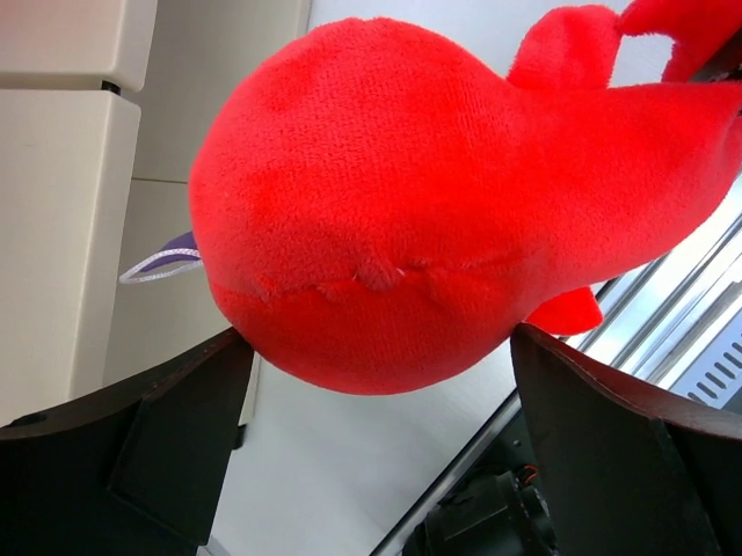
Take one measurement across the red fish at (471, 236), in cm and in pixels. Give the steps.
Real size ≈ 8.5 cm
Endpoints: (459, 46), (479, 360)
Size in the image = sqrt((479 - 459)^2 + (360 - 46)^2) = 315 px
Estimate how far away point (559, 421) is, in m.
0.109
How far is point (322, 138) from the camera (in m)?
0.106
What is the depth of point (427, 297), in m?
0.112
